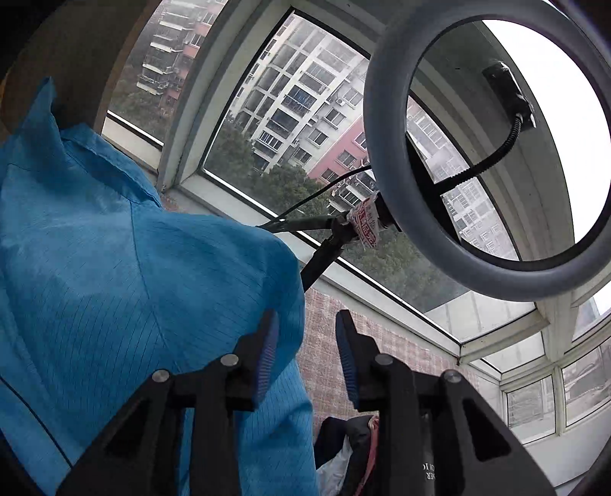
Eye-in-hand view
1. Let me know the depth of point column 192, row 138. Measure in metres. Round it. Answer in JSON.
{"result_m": 0.26}
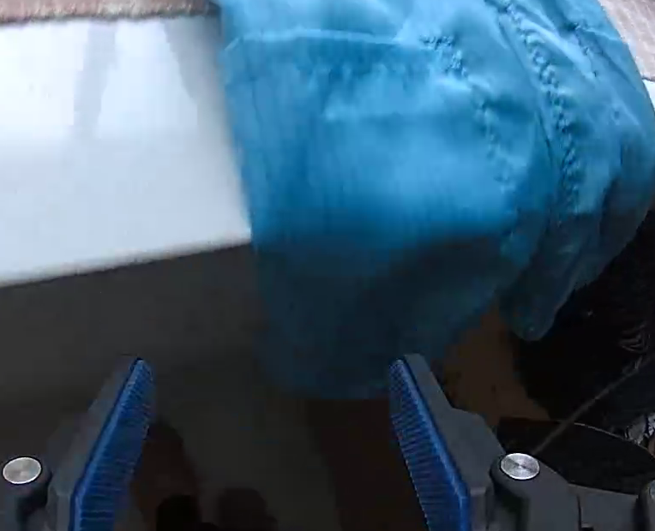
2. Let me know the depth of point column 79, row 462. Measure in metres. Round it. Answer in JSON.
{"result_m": 0.08}
